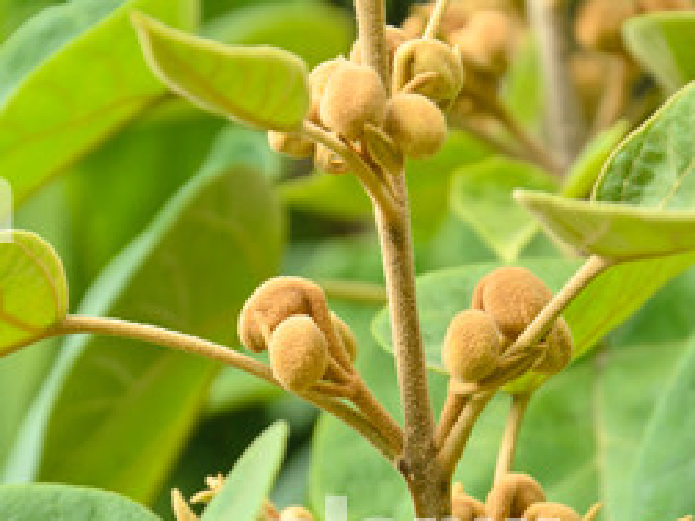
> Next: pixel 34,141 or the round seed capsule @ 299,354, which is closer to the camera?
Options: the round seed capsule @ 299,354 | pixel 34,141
the round seed capsule @ 299,354
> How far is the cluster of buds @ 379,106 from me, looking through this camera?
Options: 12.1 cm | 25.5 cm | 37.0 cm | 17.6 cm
37.0 cm
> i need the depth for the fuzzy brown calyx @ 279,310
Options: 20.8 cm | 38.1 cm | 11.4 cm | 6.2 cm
38.1 cm
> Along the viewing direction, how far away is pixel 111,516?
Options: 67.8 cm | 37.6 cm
37.6 cm
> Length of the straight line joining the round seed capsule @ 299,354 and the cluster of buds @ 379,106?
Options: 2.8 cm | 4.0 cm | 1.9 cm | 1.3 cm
4.0 cm
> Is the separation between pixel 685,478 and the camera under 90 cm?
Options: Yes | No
Yes
